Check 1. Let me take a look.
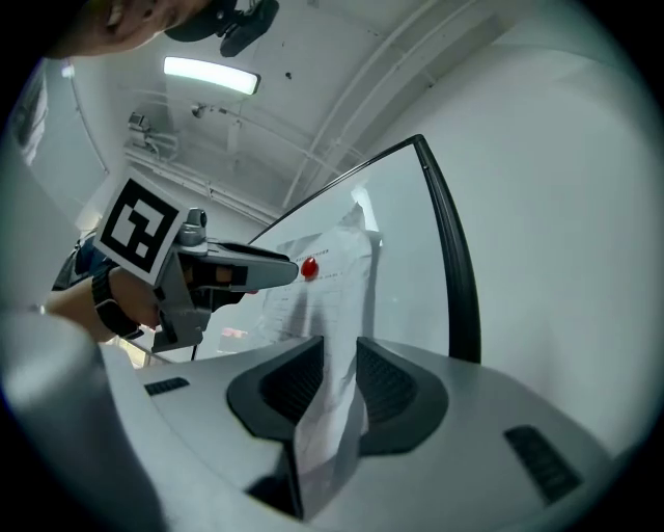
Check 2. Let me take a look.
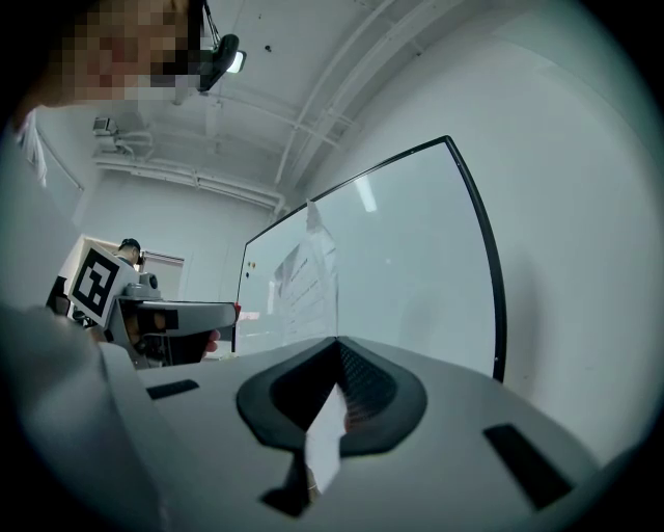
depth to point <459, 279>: 23 centimeters
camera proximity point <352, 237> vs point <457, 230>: Point <457, 230>
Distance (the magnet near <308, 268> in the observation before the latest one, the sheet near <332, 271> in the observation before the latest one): 4 centimeters
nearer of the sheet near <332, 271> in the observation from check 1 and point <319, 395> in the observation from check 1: Point <319, 395> in the observation from check 1
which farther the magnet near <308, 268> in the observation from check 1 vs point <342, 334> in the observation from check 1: The magnet near <308, 268> in the observation from check 1
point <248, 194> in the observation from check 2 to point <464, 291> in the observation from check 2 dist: 278 centimeters
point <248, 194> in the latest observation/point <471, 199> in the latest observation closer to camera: Point <471, 199> in the latest observation
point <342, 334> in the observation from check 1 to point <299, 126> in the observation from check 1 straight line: 258 centimeters
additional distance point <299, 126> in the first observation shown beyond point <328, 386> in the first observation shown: 162 centimeters
